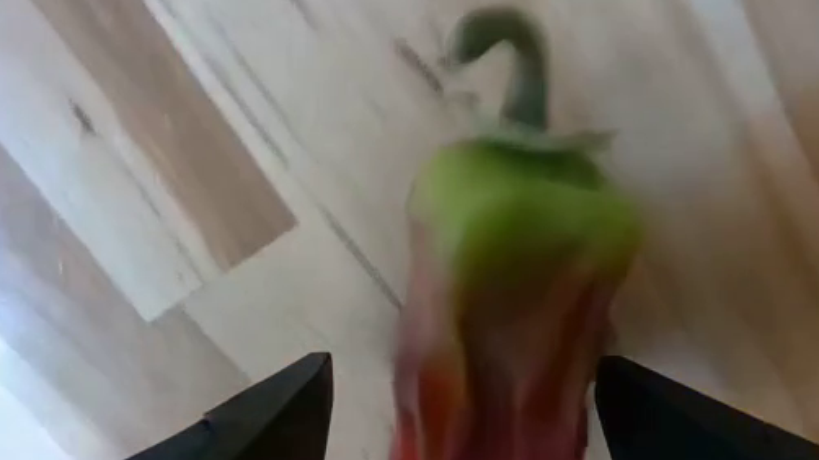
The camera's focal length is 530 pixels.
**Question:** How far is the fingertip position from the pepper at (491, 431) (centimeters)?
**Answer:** ~1.5 centimeters

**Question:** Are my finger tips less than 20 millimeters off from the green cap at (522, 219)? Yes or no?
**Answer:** No

